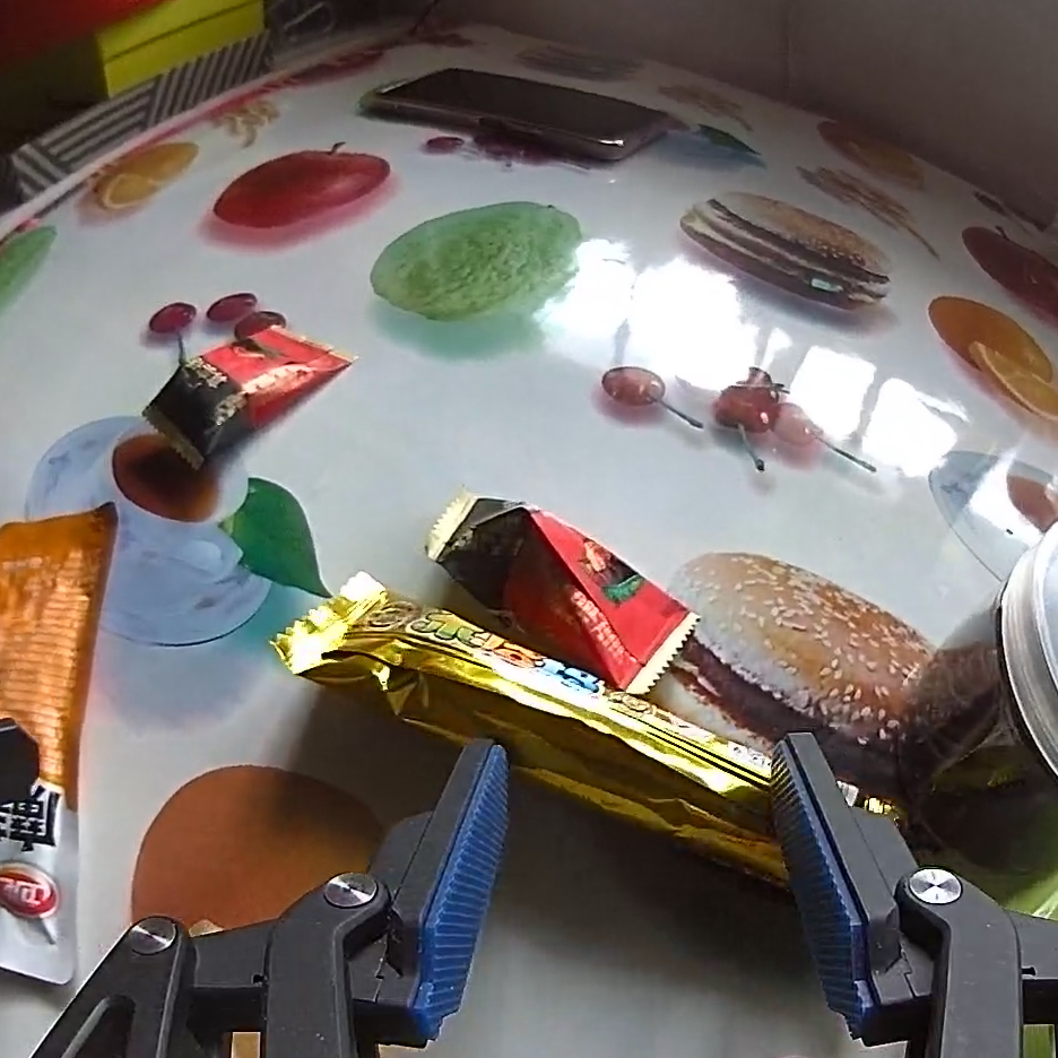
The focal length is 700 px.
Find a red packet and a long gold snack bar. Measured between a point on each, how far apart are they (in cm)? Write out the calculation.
Red packet: pixel (520, 562), depth ≈ 14.4 cm
Long gold snack bar: pixel (444, 674), depth ≈ 12.6 cm
Difference across the image ≈ 2.4 cm
Depth difference = 14.4 − 12.6 = 1.8 cm
Straight-line distance = √(difference across the image² + depth difference²) = √(2.4² + 1.8²) = 3.0 cm
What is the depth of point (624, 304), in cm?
23.2
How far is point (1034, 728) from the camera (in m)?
0.107
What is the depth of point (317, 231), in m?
0.239
